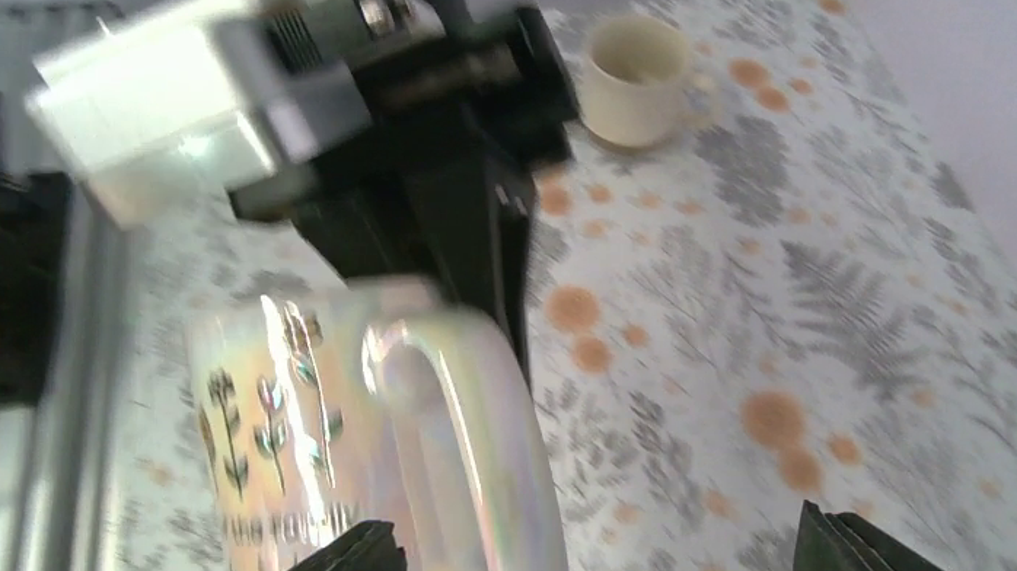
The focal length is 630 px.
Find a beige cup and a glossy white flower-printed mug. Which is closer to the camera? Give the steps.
Beige cup: at (631, 88), depth: about 49.7 cm
Glossy white flower-printed mug: at (369, 423), depth: about 15.7 cm
Compare the depths: 15.7 < 49.7
Closer: glossy white flower-printed mug
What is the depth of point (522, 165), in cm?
19.5
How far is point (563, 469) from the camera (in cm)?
43.3
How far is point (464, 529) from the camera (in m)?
0.159
